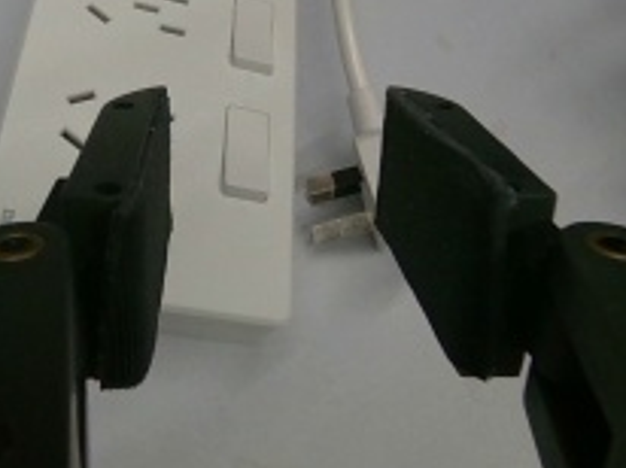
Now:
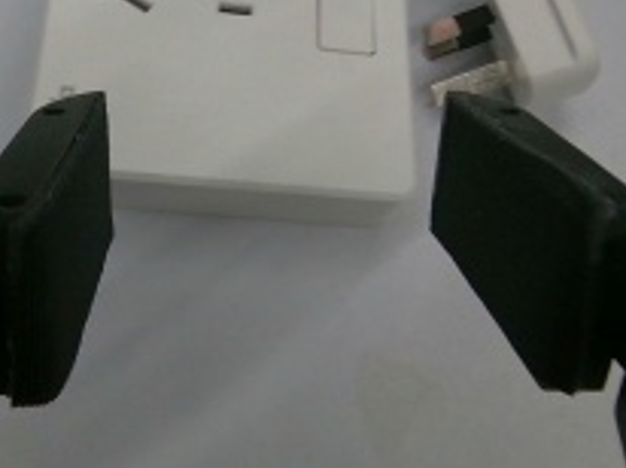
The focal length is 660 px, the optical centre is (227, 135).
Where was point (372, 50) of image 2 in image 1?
[264, 197]
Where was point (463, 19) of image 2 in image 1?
[338, 176]
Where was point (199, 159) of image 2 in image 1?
hidden
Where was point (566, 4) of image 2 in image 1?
hidden
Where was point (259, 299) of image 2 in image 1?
[154, 404]
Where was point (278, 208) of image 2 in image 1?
[177, 324]
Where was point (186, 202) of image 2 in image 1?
hidden
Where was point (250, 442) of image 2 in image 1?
out of view
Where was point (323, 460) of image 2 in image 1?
out of view
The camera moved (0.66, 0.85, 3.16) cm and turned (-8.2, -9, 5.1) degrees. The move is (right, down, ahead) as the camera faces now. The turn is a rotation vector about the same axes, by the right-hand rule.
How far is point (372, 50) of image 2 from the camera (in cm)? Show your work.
In image 1: (264, 197)
Lens distortion: small
With the camera's turn undone = (264, 197) rotated by (8.2, 9, -5.1) degrees = (371, 94)
Disparity in y = 94 − 50 = 44 px
Pixels from centre = 94 − 135 = -41 px
Depth = (focal length × move down − pixels from centre × move ahead) ÷ disparity = (660 × 0.85 − (-41) × 3.16) ÷ 44 = (561 − (-129.56)) ÷ 44 = 690.56 ÷ 44 = 15.7 cm
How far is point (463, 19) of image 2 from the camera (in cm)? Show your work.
In image 1: (338, 176)
Lens distortion: small
With the camera's turn undone = (338, 176) rotated by (8.2, 9, -5.1) degrees = (448, 66)
Disparity in y = 66 − 19 = 47 px
Pixels from centre = 66 − 135 = -69 px
Depth = (focal length × move down − pixels from centre × move ahead) ÷ disparity = (660 × 0.85 − (-69) × 3.16) ÷ 47 = (561 − (-218.04)) ÷ 47 = 779.04 ÷ 47 = 16.6 cm
